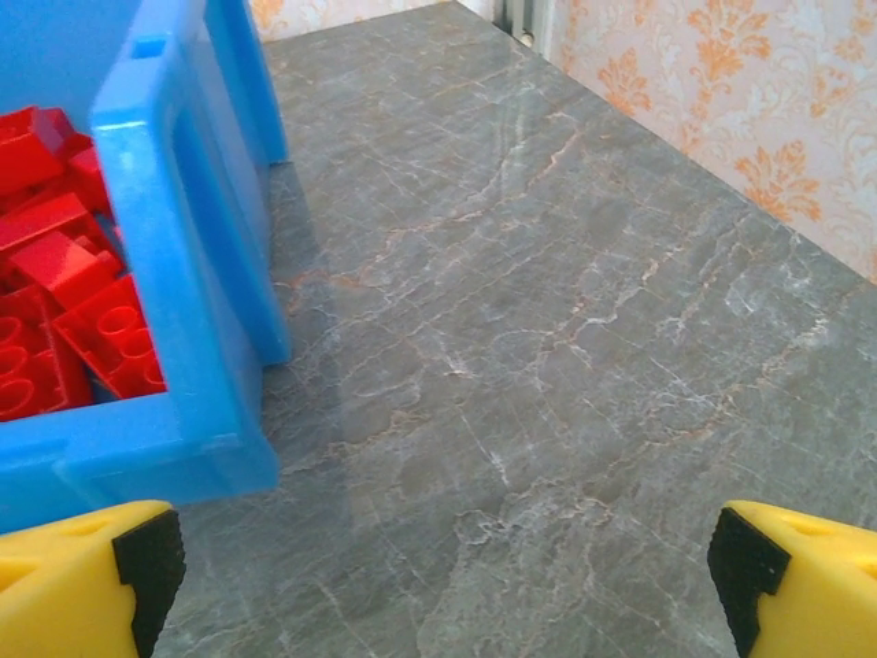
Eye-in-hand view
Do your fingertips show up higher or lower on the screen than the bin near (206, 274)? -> Lower.
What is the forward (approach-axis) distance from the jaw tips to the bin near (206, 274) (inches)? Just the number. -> 1.6
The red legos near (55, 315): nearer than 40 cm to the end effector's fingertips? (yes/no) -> Yes.
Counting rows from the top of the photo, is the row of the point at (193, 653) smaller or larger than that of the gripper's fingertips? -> Larger.
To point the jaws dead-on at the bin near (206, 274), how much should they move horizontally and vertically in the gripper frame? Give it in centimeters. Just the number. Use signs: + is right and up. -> [-5.2, 3.2]
